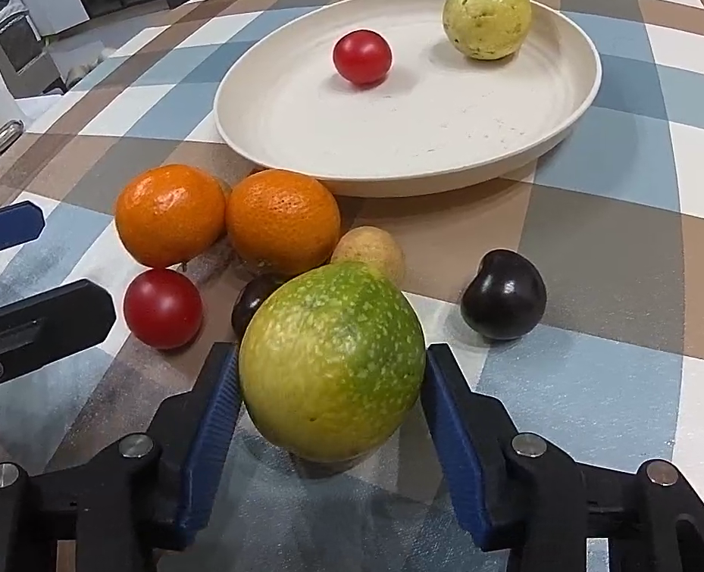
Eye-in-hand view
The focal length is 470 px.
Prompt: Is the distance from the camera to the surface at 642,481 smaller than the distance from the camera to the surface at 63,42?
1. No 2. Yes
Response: 2. Yes

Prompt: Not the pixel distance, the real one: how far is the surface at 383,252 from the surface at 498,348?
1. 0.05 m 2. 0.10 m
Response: 1. 0.05 m

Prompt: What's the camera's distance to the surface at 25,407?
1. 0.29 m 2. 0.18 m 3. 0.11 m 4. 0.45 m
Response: 2. 0.18 m

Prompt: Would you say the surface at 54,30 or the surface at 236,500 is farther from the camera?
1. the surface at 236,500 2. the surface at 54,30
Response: 2. the surface at 54,30

